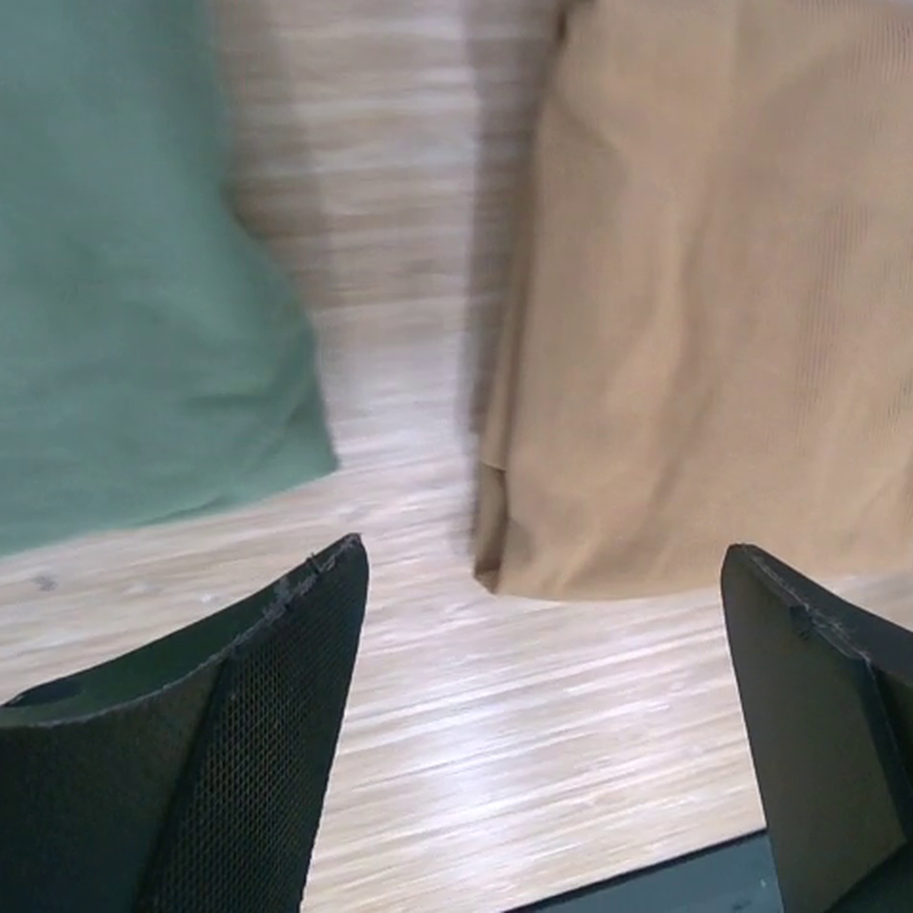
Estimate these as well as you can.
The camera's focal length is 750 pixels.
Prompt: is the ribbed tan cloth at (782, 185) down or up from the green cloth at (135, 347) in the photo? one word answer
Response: Up

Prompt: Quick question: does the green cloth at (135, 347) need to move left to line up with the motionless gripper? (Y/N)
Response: N

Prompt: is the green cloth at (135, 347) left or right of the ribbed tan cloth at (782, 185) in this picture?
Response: Left

